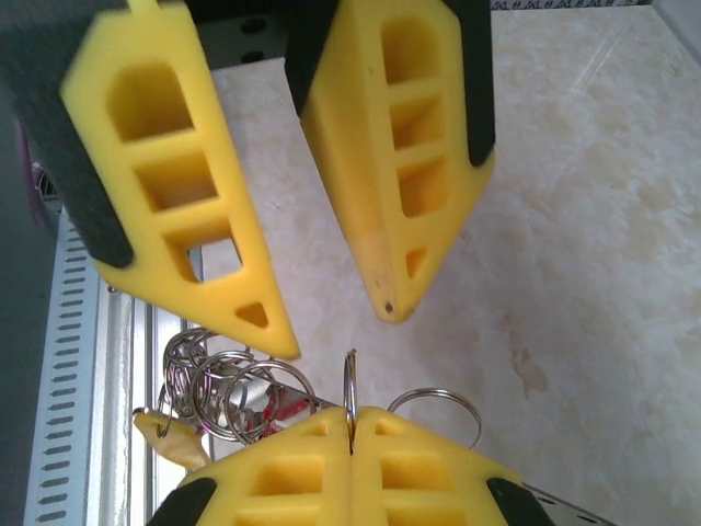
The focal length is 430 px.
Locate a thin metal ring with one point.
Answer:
(351, 384)

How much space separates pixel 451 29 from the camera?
2.91 inches

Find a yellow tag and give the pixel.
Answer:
(175,436)

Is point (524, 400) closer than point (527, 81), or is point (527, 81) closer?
point (524, 400)

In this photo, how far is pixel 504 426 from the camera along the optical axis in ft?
1.186

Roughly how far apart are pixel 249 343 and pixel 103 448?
32.3 cm

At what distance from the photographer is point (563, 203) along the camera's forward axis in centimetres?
47.7

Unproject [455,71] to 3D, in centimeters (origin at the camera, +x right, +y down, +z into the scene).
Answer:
(1.9, -3.5, 7.6)

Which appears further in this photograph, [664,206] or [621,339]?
[664,206]

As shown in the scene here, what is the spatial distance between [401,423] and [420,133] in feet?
0.185

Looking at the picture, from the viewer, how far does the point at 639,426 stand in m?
0.372

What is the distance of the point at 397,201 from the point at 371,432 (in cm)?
4.3

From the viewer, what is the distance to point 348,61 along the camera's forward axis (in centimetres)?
7.5

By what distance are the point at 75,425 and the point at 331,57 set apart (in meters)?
0.362

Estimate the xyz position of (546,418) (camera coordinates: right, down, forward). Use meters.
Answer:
(0.168, 0.129, 0.368)

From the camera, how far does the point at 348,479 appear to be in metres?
0.063

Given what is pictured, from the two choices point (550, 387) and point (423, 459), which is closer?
point (423, 459)

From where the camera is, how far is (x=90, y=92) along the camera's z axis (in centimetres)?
5.9

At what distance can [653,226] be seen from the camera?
1.558ft
